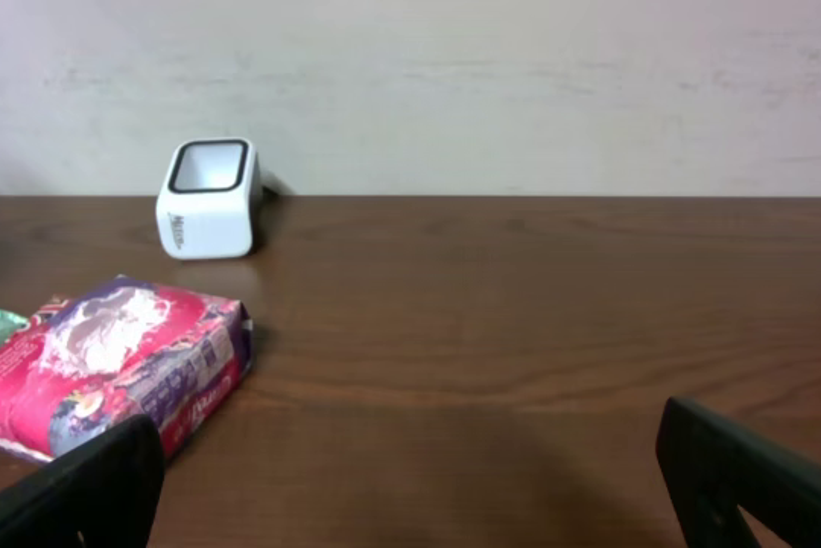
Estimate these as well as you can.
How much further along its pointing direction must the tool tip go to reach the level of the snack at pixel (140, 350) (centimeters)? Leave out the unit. 16.8
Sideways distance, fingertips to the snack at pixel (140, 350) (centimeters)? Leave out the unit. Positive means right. -15.1
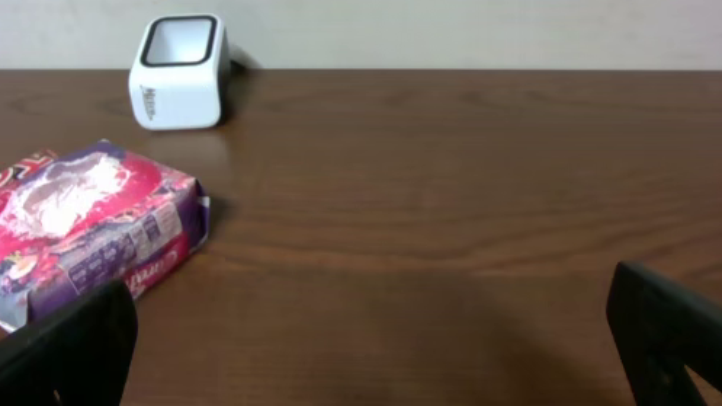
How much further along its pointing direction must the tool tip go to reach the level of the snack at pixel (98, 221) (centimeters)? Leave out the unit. 16.3
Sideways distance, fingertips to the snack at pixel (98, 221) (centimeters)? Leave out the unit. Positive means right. -15.8
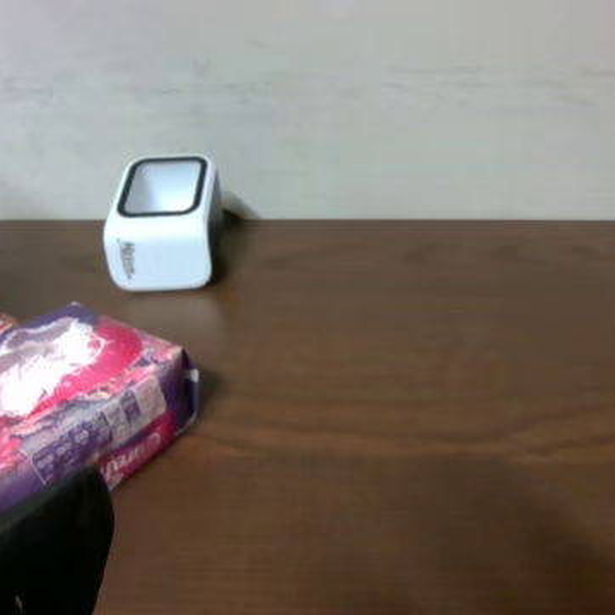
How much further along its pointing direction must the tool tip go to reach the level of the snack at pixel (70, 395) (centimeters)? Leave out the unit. 16.5
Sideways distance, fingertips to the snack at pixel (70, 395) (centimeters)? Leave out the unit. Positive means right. -15.8
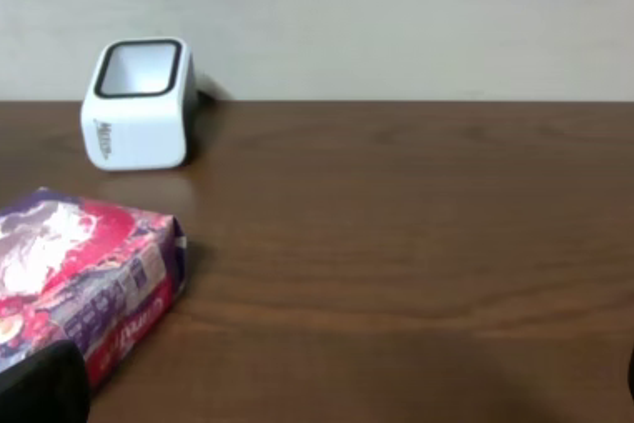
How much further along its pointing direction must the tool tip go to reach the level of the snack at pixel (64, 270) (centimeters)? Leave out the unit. 16.8
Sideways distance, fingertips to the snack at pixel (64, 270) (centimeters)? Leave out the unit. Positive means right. -15.1
